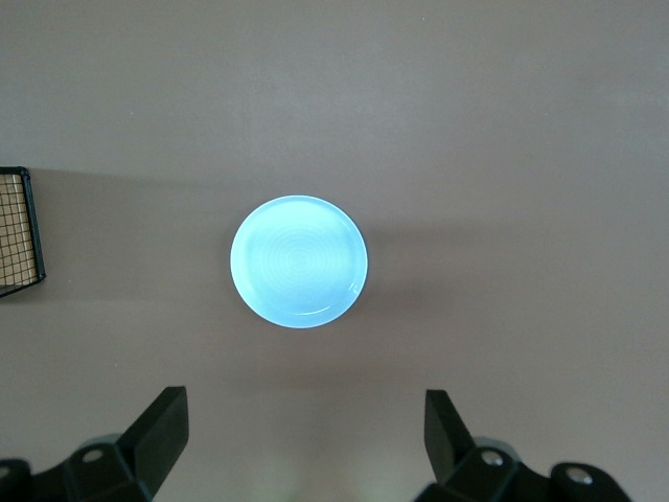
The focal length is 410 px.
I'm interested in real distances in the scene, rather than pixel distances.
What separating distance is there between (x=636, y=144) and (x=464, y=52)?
10.24 inches

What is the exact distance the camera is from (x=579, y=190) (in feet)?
1.782

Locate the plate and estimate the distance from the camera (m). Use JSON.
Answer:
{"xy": [299, 261], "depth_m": 0.564}

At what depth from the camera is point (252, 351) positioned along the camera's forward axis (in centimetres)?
59.5

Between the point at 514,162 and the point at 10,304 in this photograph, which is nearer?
the point at 514,162

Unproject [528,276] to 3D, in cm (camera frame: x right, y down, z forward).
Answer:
(27.0, 3.4, 56.9)

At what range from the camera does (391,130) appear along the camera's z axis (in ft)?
1.731

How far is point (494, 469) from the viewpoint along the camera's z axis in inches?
3.93

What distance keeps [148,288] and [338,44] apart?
418 mm

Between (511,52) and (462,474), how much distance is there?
0.544 meters

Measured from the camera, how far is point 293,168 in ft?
1.768

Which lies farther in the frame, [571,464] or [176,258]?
[176,258]

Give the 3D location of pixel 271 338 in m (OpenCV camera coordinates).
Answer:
(-0.096, 0.125, 0.591)

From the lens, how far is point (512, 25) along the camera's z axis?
0.500 m

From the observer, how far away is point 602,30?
500 mm

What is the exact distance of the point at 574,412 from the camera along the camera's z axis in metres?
0.616

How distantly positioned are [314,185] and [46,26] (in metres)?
0.386
